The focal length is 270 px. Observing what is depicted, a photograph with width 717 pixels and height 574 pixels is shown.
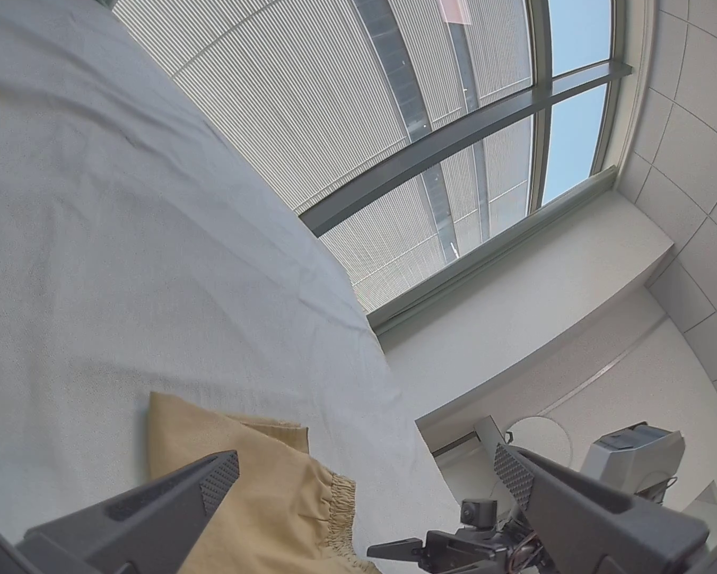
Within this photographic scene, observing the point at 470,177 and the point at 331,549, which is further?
the point at 470,177

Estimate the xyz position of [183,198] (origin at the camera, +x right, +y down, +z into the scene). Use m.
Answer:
(-0.299, -0.157, 0.418)

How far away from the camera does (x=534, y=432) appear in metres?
1.982

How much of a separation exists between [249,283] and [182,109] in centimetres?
58.4

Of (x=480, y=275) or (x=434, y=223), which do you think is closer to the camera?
(x=434, y=223)

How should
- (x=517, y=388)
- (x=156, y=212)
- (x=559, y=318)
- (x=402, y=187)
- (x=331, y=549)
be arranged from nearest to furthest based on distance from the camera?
1. (x=331, y=549)
2. (x=156, y=212)
3. (x=402, y=187)
4. (x=559, y=318)
5. (x=517, y=388)

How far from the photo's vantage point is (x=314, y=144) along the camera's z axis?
1221 mm

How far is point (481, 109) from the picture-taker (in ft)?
4.433

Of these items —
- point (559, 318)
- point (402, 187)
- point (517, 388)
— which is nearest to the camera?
point (402, 187)

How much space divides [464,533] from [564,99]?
213.5cm

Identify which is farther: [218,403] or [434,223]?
[434,223]

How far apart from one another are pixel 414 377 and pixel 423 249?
95.7 centimetres

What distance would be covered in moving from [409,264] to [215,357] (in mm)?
1840

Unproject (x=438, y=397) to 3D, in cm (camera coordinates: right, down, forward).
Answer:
(58.4, 79.3, 185.0)

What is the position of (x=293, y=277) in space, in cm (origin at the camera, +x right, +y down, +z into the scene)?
(-17.3, -2.8, 72.5)

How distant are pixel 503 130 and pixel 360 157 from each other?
91.6 centimetres

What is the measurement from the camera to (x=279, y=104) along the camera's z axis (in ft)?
3.338

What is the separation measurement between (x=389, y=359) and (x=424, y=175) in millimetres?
1338

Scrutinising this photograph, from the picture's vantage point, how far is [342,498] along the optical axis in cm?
26.6

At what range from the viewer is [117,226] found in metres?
0.251

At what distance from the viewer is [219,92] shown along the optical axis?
0.870m

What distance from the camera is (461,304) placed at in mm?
2046

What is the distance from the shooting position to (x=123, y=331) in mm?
200
